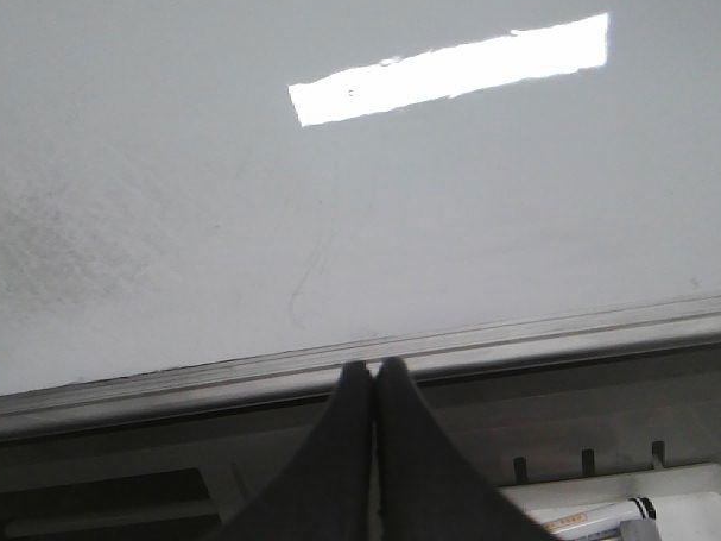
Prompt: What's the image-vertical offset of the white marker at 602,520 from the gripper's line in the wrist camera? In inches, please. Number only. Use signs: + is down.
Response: 7.8

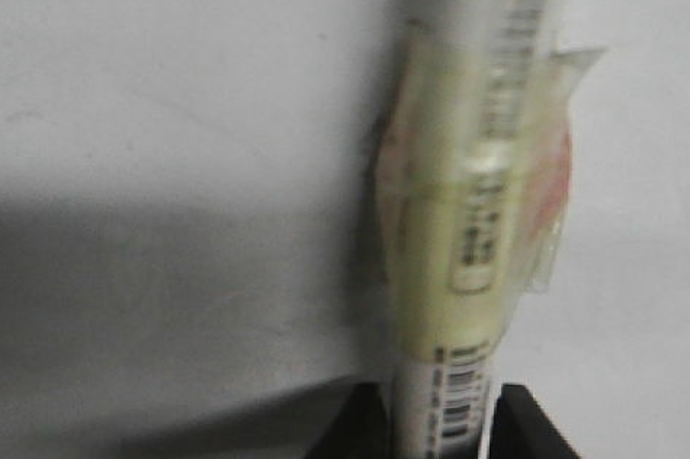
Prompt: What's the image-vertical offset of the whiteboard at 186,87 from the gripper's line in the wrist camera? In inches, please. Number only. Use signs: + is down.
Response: -2.2

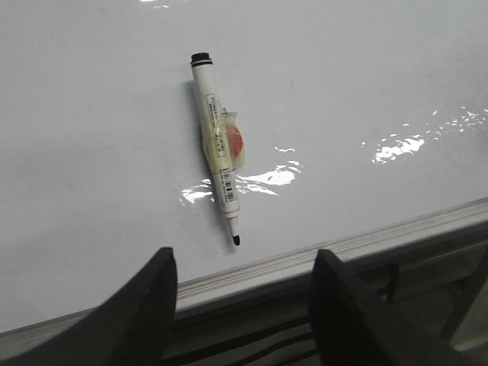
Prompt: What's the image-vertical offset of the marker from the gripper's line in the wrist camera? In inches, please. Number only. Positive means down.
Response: -0.1

